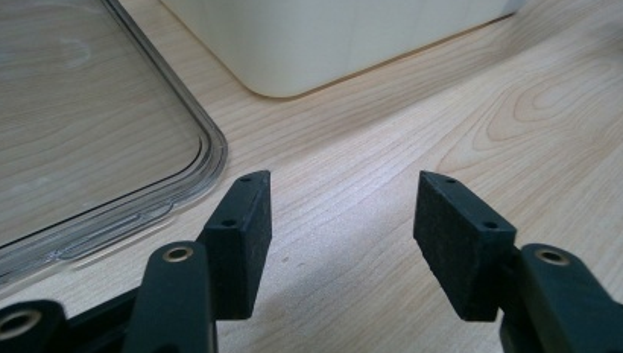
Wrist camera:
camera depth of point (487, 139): 183 millimeters
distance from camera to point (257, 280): 83 millimeters
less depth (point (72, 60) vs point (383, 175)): Point (383, 175)
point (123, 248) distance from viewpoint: 126 millimeters
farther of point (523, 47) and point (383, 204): Point (523, 47)
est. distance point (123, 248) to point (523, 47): 302 millimeters
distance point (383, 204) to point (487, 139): 81 millimeters
